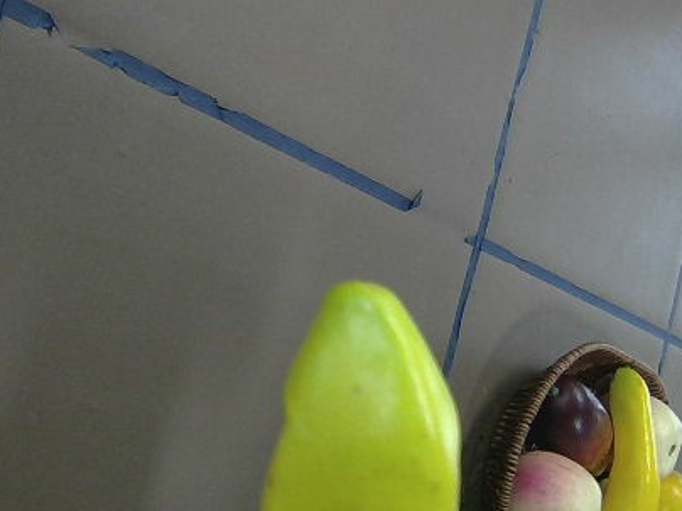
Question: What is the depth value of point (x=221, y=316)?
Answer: around 43.9cm

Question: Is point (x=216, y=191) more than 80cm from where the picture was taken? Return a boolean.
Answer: false

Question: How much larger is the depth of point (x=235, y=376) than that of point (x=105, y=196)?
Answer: around 7.7cm

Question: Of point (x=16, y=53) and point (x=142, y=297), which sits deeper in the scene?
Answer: point (x=142, y=297)

